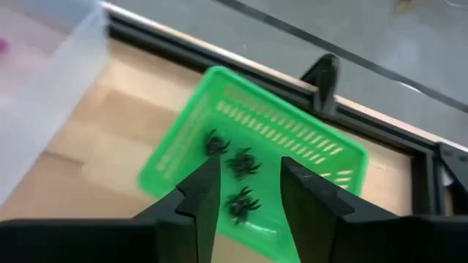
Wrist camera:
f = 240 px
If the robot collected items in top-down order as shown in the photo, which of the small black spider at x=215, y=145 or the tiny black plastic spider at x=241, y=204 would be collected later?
the tiny black plastic spider
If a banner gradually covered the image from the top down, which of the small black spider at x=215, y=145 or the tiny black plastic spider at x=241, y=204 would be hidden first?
the small black spider
